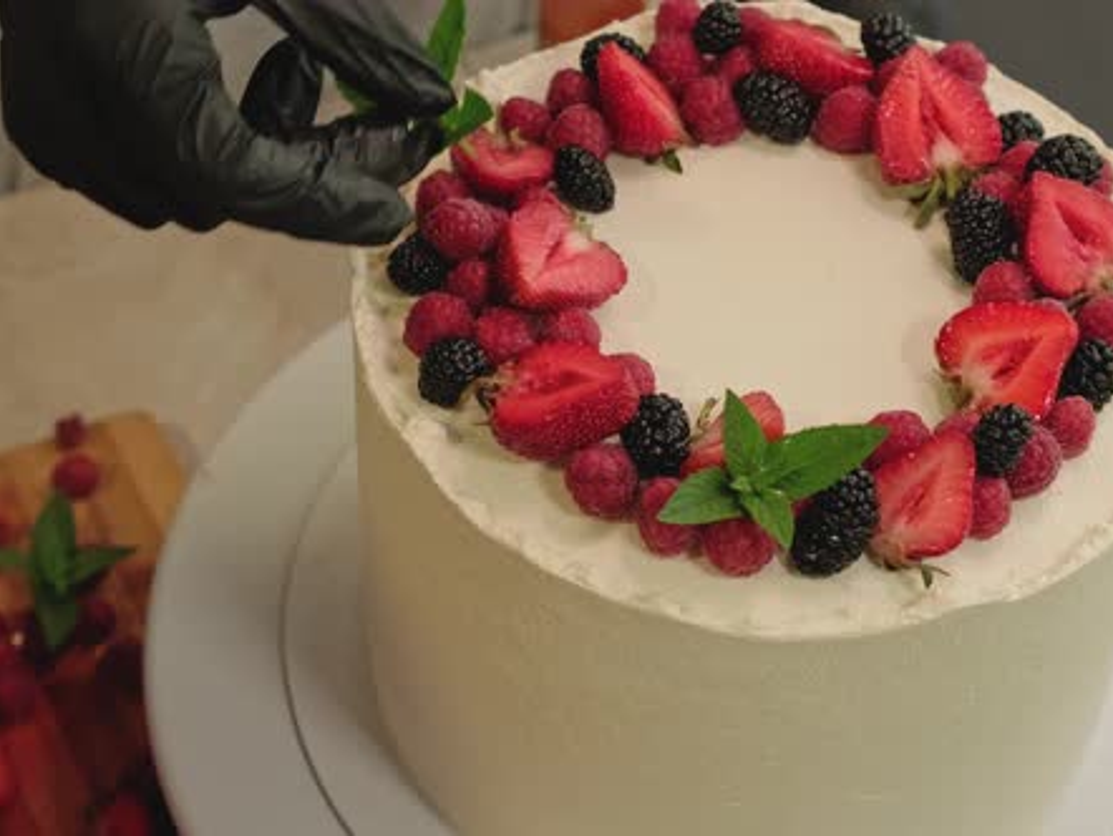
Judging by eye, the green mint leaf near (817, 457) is 0.72 m from the camera.
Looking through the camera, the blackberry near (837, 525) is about 0.72 m away.
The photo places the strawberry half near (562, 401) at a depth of 0.74 m.
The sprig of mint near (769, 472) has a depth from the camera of 0.72 m.
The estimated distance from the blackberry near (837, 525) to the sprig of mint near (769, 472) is 0.02 m.
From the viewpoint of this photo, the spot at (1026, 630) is 0.75 m away.
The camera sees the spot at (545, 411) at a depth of 0.75 m.
